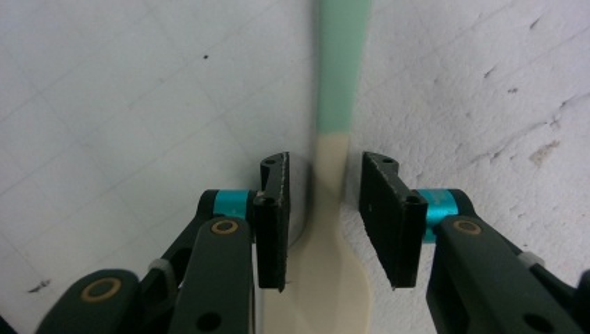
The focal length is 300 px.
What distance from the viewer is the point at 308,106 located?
0.101 metres

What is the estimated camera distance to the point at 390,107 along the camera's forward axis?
0.101 meters

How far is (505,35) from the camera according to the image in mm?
95

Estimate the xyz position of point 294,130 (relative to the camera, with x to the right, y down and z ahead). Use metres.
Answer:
(0.000, -0.012, 0.102)

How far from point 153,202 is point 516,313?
10.6 centimetres

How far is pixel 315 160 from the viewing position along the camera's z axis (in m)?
0.105

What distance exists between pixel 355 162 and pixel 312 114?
0.073 ft

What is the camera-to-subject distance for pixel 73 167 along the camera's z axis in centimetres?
10.6

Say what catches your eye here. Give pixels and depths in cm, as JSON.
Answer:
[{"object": "spatula", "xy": [338, 105], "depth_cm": 10.0}]

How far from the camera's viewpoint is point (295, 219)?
4.31 inches

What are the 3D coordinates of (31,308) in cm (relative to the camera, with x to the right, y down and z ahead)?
(-10.3, 5.6, 11.8)

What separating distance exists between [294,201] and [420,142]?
0.158ft

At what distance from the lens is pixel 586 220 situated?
0.109m

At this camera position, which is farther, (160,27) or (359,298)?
(359,298)

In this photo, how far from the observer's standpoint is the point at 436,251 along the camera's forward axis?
67mm

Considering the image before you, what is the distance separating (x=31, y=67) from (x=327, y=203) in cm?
10.9

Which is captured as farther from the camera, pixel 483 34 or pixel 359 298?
pixel 359 298
